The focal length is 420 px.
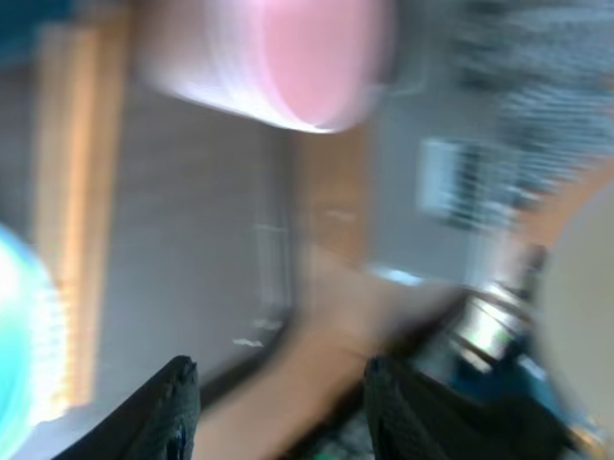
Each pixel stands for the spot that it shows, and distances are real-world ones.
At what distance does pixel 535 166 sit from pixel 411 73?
0.258 metres

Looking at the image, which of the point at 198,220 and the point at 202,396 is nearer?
the point at 198,220

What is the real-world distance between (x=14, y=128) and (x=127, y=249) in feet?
0.247

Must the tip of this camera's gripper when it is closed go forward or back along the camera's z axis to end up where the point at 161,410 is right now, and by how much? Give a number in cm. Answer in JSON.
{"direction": "back", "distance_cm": 2.7}

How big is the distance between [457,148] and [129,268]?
22.4 centimetres

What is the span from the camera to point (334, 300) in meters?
0.360

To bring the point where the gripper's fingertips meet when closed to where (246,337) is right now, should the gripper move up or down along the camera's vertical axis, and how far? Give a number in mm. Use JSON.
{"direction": "down", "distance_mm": 42}

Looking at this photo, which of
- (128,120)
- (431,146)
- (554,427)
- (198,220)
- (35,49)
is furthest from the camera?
(554,427)

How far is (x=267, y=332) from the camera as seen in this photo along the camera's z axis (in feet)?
0.997

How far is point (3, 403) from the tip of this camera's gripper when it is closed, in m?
0.122

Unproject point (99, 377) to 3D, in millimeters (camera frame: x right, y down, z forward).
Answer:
(-110, 78, 211)

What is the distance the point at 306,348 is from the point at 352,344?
0.231ft

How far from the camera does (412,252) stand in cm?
34.4

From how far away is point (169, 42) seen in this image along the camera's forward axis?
17.3 cm

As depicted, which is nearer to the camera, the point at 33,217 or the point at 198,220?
the point at 33,217

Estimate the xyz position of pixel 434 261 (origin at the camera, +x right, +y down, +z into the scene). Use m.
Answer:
(0.099, 0.025, 0.333)

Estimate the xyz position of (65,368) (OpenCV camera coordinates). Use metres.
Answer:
(-0.119, 0.069, 0.196)

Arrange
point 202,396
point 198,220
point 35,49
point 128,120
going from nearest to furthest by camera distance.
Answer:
point 35,49 → point 128,120 → point 198,220 → point 202,396

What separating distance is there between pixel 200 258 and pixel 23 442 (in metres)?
0.125

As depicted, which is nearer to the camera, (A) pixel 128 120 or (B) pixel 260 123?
(A) pixel 128 120

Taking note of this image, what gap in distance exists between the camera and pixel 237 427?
30.5 cm

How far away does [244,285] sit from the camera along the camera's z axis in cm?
27.5

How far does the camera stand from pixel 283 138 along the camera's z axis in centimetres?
26.7

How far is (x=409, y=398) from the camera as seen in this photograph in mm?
72

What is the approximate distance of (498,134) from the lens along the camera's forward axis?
0.887ft

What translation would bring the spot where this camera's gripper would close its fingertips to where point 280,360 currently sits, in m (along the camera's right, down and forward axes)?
(-0.013, 0.068, 0.229)

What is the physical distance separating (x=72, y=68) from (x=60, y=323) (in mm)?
117
